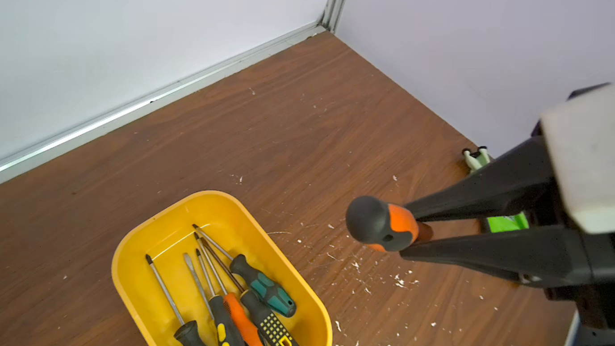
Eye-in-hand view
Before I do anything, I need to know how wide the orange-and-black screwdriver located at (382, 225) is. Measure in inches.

0.9

